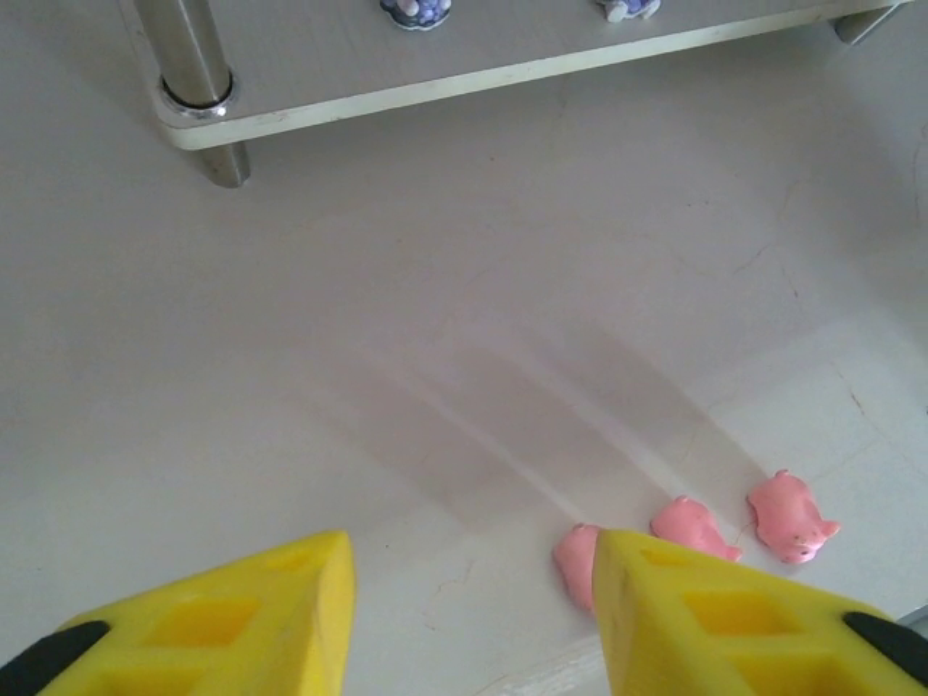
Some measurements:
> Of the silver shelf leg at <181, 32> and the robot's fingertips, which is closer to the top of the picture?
The silver shelf leg at <181, 32>
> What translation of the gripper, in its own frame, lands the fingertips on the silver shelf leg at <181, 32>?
Left: 10.2 centimeters, up: 8.6 centimeters and forward: 15.6 centimeters
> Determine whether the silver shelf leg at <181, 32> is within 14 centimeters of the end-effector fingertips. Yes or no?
No
